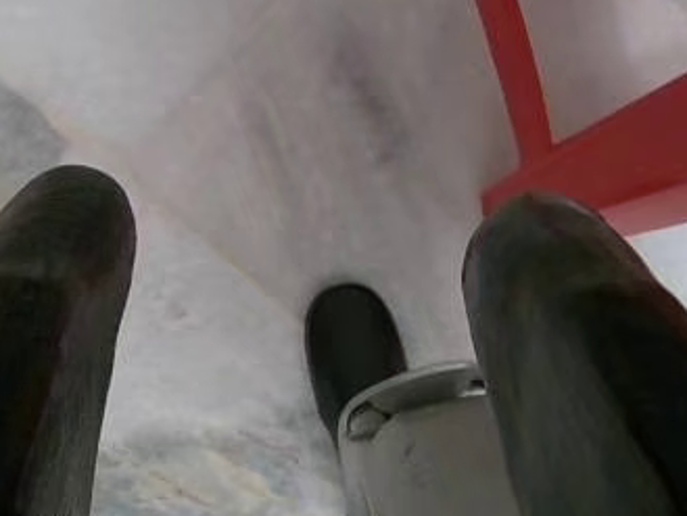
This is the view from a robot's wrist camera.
the surface at (7, 362) compared to the surface at (416, 303), nearer: The surface at (7, 362)
the surface at (681, 1) compared to the surface at (673, 178), nearer: The surface at (673, 178)
range the surface at (130, 170) to the surface at (7, 362): 0.593 m
the surface at (130, 170) distance from viewpoint: 0.634 m
3D dist the surface at (280, 260) to the surface at (681, 1): 0.364 m
